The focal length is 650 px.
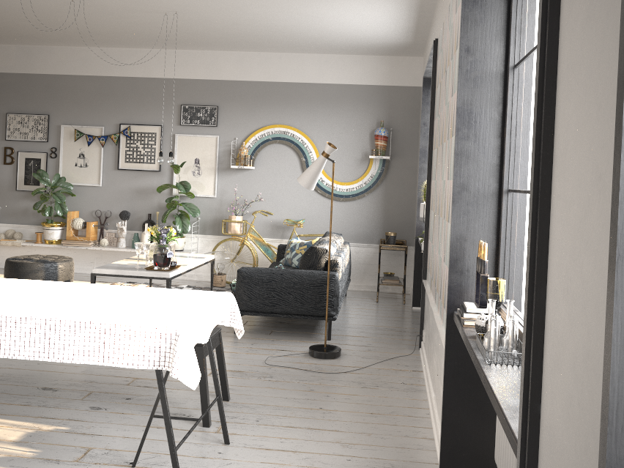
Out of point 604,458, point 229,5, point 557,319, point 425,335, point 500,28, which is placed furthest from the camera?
point 229,5

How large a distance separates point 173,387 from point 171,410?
41 cm

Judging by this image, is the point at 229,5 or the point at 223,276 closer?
the point at 229,5

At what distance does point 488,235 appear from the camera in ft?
10.2

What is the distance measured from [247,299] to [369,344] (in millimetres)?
1125

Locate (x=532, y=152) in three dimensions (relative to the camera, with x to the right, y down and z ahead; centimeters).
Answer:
(48, -17, 137)

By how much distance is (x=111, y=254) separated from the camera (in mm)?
8705

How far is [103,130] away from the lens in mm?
8566

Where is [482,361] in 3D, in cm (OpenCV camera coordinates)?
(60, 45, 231)

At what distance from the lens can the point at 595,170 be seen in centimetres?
106

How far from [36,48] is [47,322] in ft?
23.0

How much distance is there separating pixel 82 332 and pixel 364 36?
17.1 feet

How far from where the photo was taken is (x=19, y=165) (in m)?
8.75

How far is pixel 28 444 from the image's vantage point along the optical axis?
3.41 meters

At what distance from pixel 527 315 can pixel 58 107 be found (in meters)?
8.41

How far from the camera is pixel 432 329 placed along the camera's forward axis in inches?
177

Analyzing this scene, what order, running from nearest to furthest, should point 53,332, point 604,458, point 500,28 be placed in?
1. point 604,458
2. point 53,332
3. point 500,28

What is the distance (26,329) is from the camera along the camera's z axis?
9.06ft

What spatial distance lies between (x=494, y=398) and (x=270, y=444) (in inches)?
72.8

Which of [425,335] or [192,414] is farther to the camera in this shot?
[425,335]

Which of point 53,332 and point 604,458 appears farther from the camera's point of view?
point 53,332

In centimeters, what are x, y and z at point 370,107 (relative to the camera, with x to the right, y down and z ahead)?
(75, -161, 814)

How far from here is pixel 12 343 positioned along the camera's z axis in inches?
109
